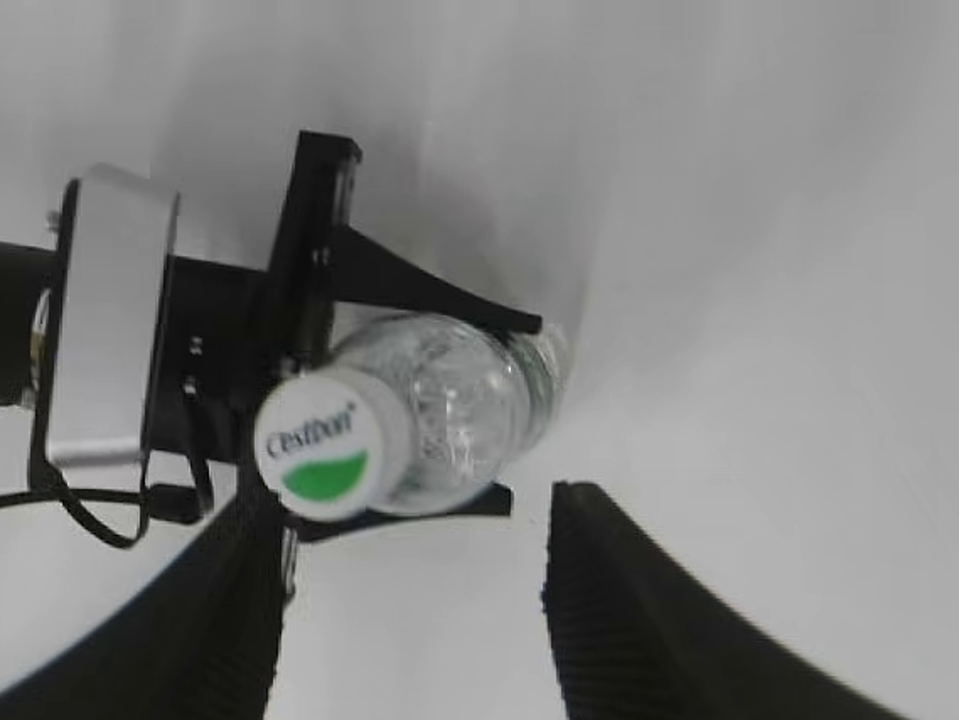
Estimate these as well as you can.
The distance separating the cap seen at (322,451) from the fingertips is 6 cm.
